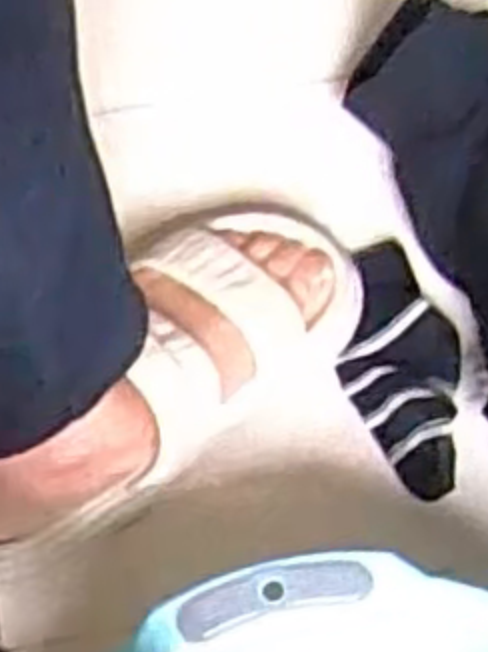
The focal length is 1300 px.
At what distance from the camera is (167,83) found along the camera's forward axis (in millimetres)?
743

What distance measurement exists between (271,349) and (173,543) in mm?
112

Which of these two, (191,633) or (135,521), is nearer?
(191,633)

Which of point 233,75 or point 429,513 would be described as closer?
point 429,513

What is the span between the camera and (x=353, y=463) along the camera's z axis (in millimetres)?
668

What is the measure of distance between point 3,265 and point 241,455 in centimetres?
26.7

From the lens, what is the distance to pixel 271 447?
0.66m

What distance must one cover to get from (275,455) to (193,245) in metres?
0.12

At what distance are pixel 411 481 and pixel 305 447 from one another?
0.06 metres

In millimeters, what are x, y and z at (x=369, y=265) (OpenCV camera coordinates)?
(67, -32, 701)

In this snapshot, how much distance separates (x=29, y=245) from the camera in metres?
0.42

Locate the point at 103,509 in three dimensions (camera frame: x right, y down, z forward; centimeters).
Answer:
(-6.9, 8.9, 63.4)

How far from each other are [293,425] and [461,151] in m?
0.16

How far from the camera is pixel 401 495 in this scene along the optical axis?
0.67m

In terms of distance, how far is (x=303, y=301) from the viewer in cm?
66.3

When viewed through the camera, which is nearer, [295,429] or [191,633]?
[191,633]

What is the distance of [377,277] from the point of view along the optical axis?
699mm

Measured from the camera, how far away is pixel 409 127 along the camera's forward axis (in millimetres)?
656

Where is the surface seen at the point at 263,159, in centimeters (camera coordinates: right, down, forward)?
(1.1, -9.1, 72.8)

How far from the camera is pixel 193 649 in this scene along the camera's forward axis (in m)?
0.54

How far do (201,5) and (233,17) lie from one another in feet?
0.07

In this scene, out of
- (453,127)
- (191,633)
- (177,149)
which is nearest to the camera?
(191,633)

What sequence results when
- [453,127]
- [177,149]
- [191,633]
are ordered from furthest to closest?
[177,149] → [453,127] → [191,633]
